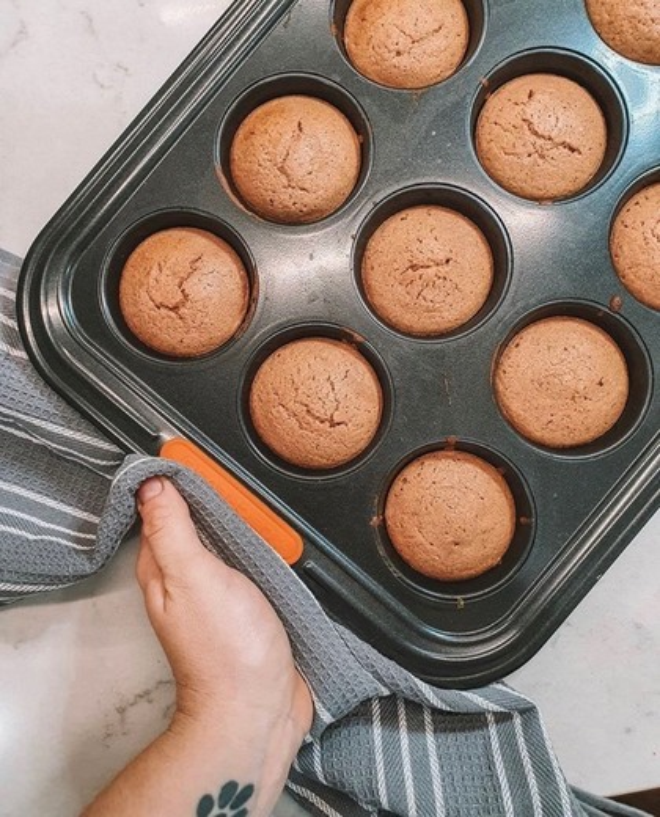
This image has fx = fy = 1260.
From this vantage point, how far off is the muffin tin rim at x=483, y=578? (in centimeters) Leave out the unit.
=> 57.4
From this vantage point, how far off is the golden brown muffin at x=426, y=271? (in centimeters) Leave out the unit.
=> 57.5
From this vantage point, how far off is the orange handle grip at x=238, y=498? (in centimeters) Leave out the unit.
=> 56.0
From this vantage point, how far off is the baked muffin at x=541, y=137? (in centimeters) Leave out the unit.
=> 57.7
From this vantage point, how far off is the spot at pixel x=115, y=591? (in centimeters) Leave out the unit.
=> 61.4
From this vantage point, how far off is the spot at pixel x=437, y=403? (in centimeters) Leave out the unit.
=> 56.7
